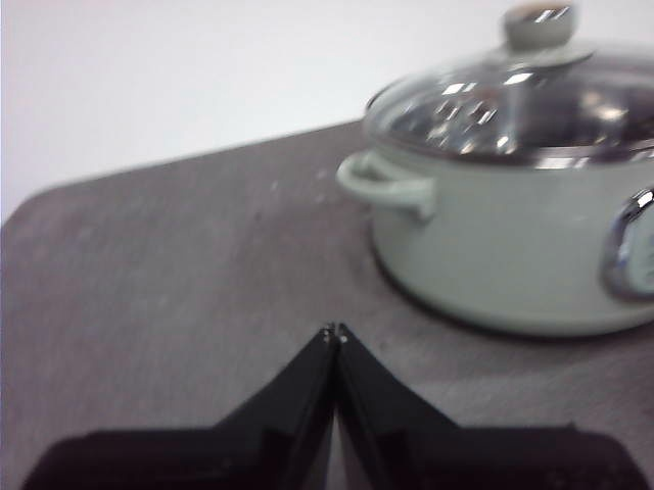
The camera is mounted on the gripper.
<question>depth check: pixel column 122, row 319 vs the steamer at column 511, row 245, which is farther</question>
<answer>pixel column 122, row 319</answer>
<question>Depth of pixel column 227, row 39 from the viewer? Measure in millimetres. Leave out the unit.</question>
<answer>705</answer>
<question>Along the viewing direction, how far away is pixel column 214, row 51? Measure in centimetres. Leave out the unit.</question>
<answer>71.0</answer>
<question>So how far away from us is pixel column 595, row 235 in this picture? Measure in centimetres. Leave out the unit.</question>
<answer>23.9</answer>
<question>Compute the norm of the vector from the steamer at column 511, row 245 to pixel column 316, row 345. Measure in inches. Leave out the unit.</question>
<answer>6.9</answer>
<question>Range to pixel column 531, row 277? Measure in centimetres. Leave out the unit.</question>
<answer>26.1</answer>
